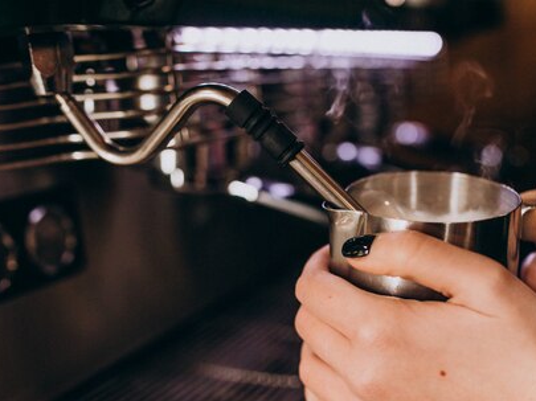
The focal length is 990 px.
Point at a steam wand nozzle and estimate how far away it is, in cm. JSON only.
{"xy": [162, 134], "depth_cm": 50.7}
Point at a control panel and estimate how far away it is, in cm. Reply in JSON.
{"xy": [11, 246], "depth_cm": 64.5}
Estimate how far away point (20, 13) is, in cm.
45.3
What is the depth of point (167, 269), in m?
0.798
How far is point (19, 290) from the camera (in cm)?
65.3
